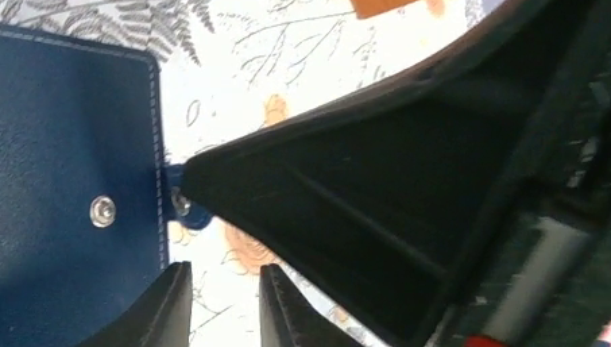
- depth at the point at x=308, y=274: 6 inches
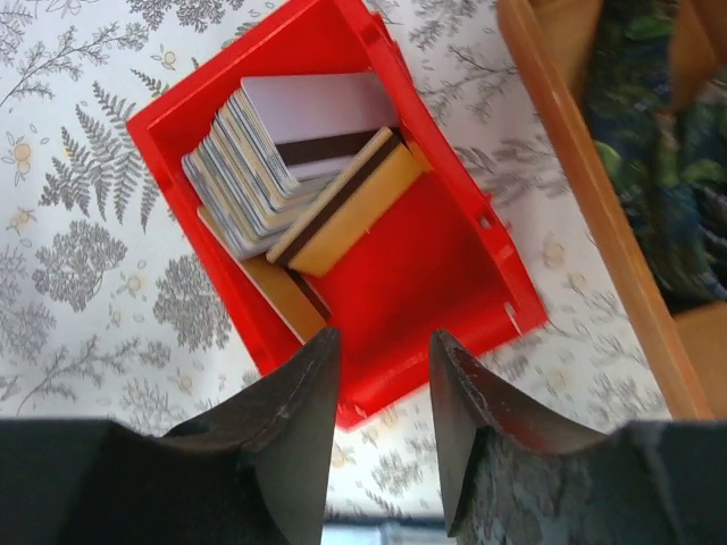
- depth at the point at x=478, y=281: 11 inches
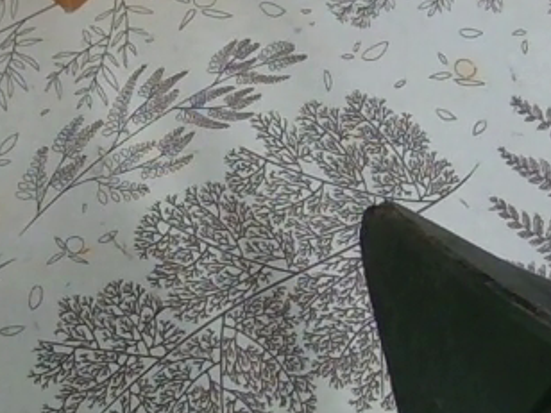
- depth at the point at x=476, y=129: 11 inches
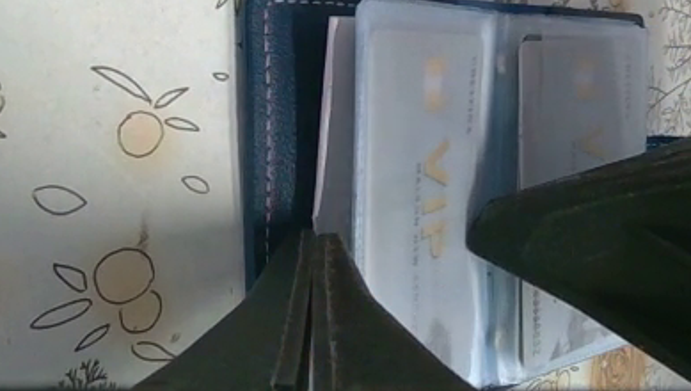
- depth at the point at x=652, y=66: 10 inches
